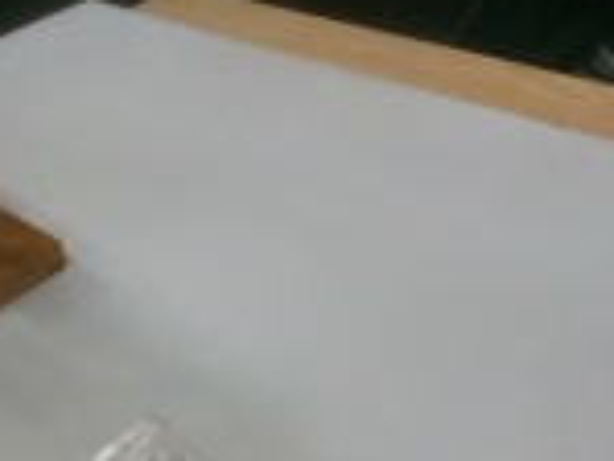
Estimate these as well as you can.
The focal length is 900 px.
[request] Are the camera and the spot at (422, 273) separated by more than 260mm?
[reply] Yes.
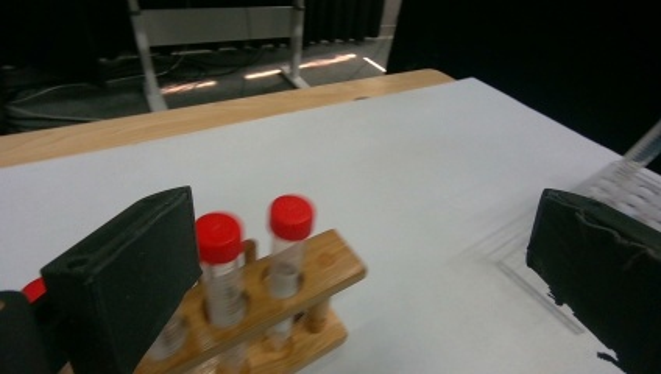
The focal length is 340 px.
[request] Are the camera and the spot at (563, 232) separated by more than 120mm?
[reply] No.
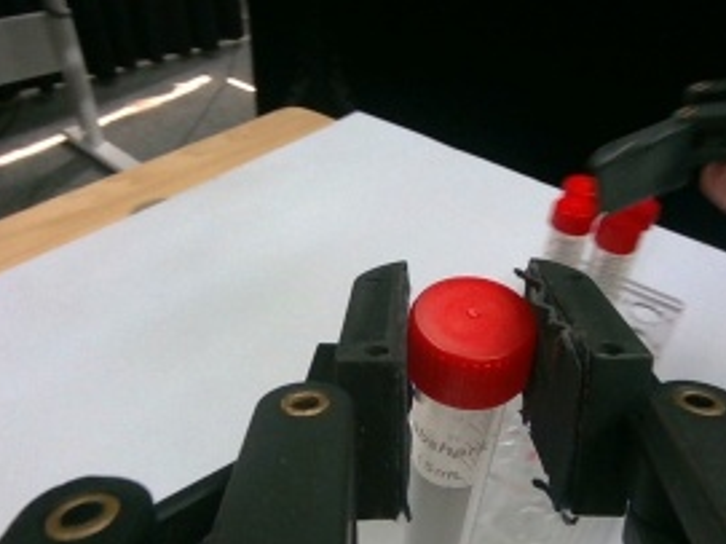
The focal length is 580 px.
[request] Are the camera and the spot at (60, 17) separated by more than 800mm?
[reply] Yes.
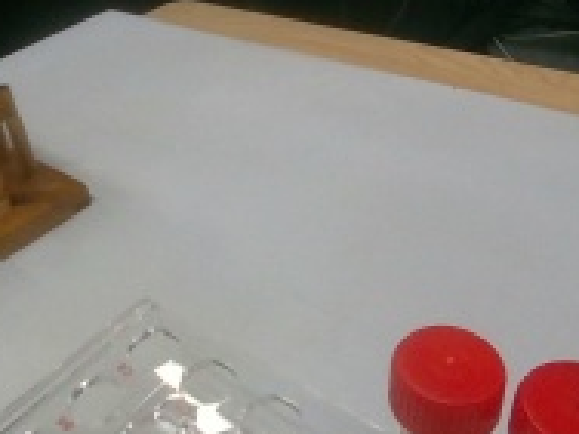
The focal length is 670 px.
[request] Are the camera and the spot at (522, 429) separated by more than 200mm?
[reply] No.
